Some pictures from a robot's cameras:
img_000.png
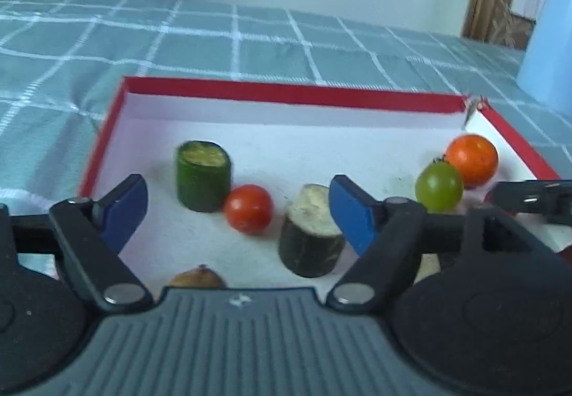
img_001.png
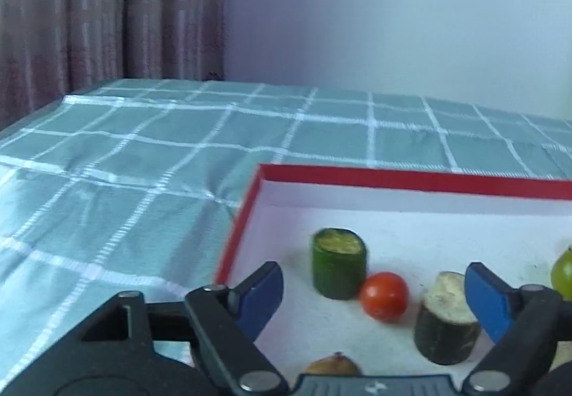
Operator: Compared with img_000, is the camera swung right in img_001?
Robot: no
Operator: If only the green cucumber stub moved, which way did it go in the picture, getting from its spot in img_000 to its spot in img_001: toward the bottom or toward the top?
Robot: toward the bottom
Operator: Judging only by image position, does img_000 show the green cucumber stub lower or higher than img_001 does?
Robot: higher
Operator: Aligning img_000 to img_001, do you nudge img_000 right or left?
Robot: right
